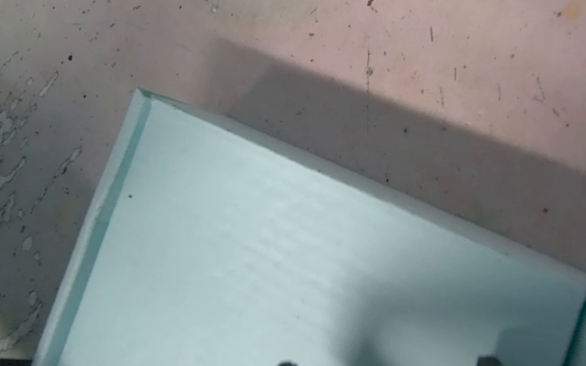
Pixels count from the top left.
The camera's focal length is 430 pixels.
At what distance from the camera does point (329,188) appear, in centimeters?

11.9cm.

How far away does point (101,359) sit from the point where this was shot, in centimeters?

15.9cm.

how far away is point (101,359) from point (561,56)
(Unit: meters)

0.175m.

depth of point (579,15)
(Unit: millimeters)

122mm.

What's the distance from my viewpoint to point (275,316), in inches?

4.9in.

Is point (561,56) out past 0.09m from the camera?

Yes.

